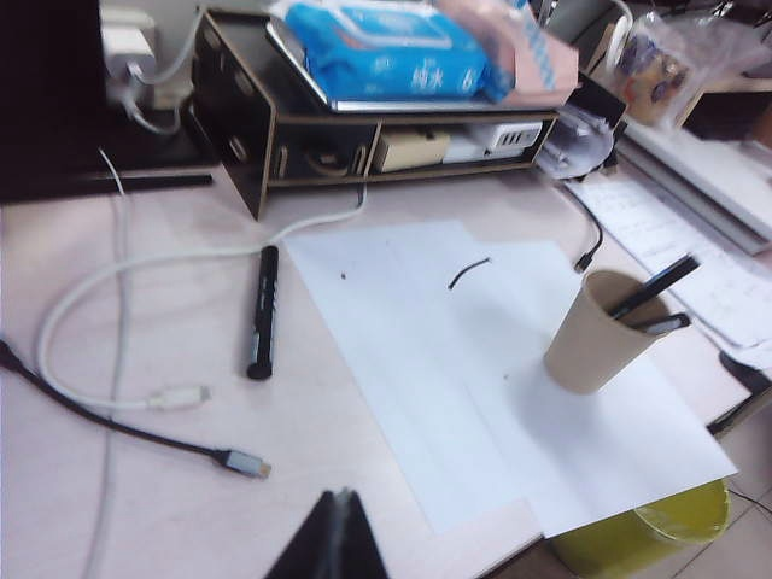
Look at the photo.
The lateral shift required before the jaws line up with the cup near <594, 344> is 6.3 in to the right.
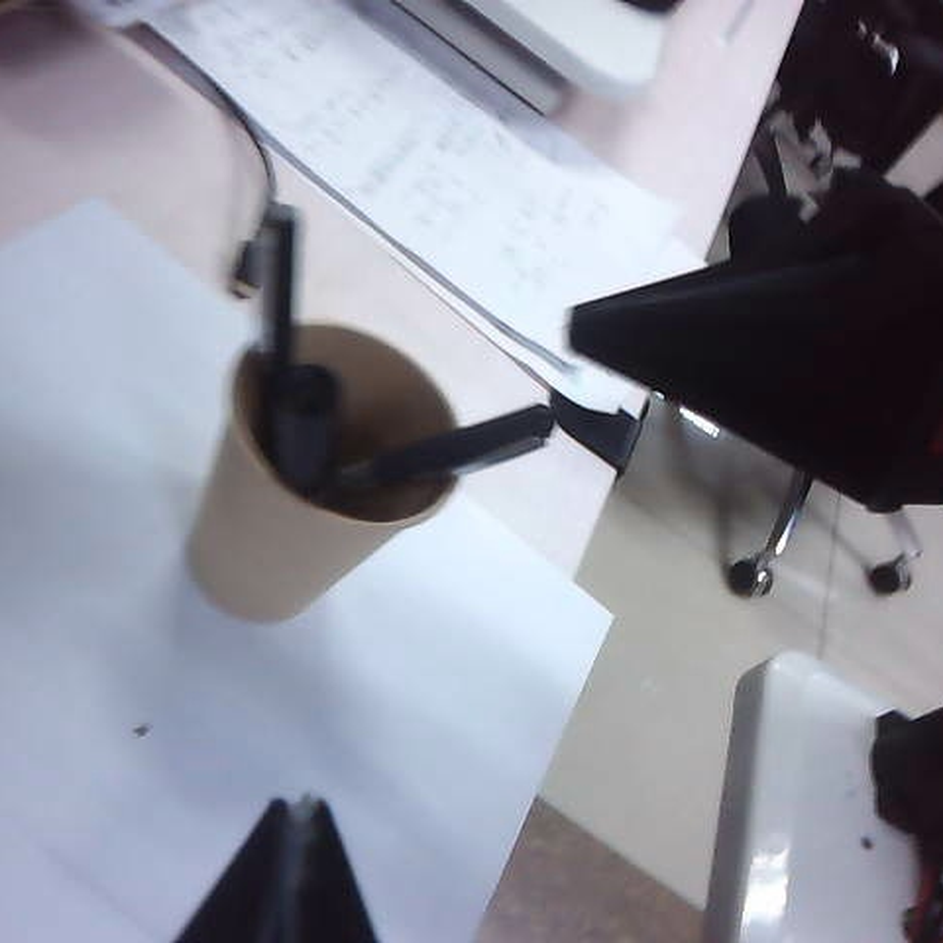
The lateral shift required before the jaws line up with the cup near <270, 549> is 1.1 in to the left.
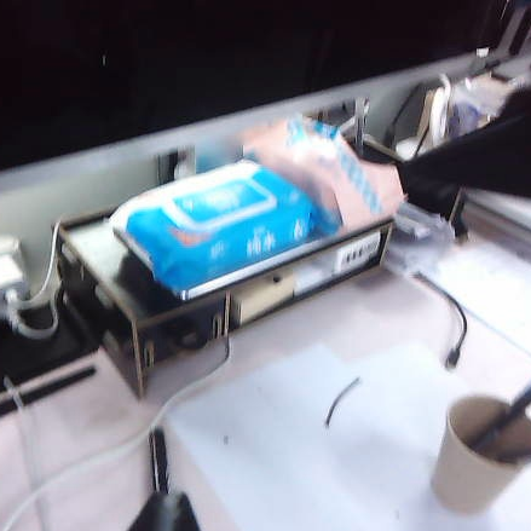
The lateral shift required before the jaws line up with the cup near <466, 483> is 8.1 in to the right.
